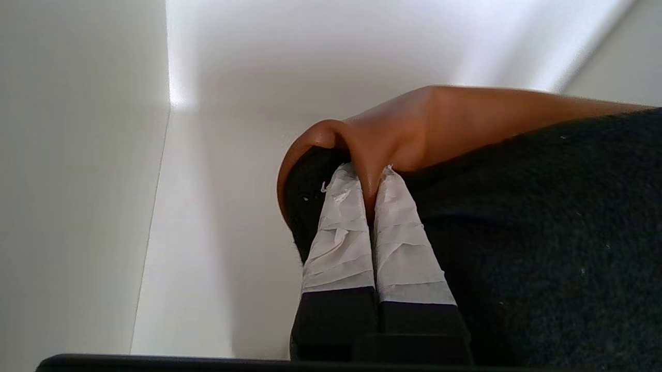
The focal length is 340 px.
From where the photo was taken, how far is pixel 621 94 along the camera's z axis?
62.7 centimetres
